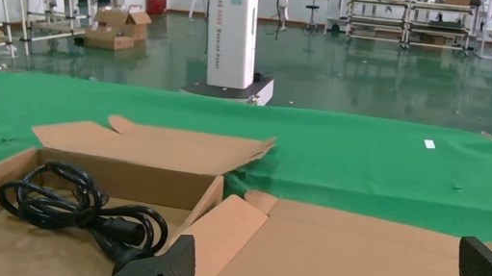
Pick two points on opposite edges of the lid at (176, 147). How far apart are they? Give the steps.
Actual size ≈ 31.9 cm
Edges: (37, 126), (254, 159)
Apparent size = √((254 - 37)² + (159 - 126)²) = 219 px
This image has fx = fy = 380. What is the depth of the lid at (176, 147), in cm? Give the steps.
Distance from the camera = focal length × actual size / apparent size = 380 × 31.9 / 219 = 55.4 cm
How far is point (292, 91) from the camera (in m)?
3.637
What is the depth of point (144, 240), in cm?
37.0
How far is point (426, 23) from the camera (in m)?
6.089
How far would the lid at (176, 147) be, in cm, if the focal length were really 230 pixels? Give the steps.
Distance from the camera = focal length × actual size / apparent size = 230 × 31.9 / 219 = 33.5 cm
